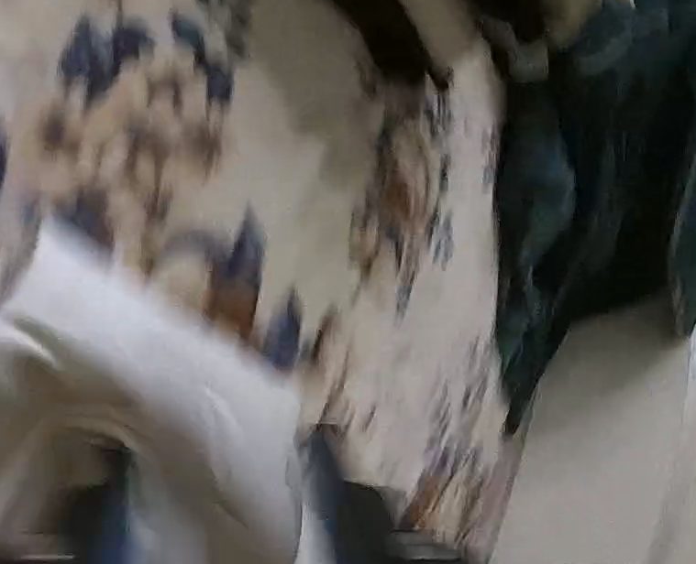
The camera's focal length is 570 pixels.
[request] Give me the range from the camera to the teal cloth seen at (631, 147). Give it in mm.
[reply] I'd say 664 millimeters.
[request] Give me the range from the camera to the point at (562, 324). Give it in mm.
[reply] I'd say 826 millimeters.
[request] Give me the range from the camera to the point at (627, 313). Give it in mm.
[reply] I'd say 974 millimeters.
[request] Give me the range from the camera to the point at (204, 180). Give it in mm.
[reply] I'd say 262 millimeters.
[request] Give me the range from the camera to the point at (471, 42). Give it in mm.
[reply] I'd say 362 millimeters.
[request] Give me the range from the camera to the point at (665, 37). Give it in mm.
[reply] I'd say 632 millimeters.
